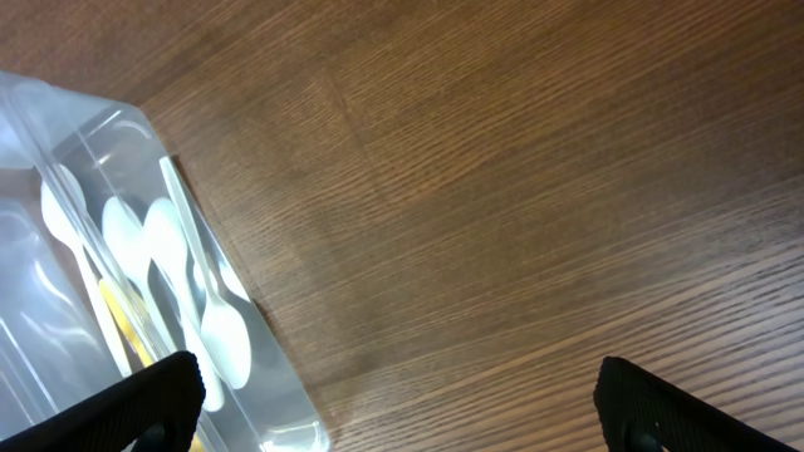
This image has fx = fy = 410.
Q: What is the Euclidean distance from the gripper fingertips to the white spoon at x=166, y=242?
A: 258 millimetres from the fingertips.
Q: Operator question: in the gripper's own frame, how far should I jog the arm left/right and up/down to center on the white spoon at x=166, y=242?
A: Shift 168 millimetres left and 62 millimetres down.
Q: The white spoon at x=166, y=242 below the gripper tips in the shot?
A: No.
